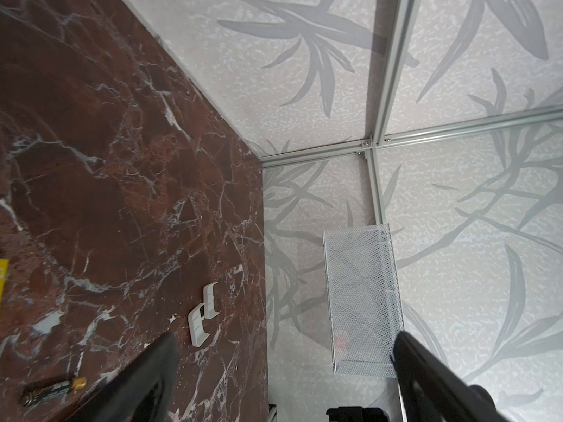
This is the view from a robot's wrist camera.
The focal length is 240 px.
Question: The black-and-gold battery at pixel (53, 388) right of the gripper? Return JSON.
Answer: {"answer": false}

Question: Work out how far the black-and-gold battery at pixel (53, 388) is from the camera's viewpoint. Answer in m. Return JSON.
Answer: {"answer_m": 0.198}

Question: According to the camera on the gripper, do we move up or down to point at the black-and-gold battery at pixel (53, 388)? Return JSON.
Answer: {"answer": "down"}

